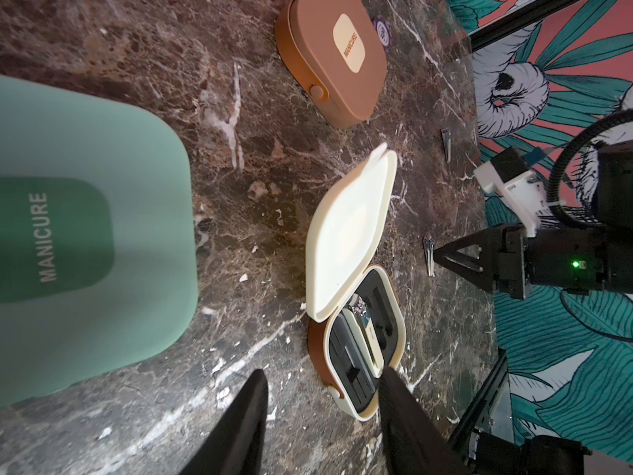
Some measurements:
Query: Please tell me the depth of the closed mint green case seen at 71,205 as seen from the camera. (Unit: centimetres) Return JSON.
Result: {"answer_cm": 10.4}
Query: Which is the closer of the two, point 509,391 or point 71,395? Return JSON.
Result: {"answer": "point 71,395"}
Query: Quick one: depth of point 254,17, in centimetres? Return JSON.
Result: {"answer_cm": 19.7}
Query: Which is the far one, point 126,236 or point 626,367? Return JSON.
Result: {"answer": "point 626,367"}
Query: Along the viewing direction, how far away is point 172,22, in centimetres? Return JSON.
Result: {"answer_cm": 15.7}
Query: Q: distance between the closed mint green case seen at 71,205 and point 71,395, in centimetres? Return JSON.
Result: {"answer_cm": 8.1}
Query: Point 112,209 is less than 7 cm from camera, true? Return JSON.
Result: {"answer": false}
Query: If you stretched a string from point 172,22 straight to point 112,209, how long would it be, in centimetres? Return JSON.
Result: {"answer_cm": 11.8}
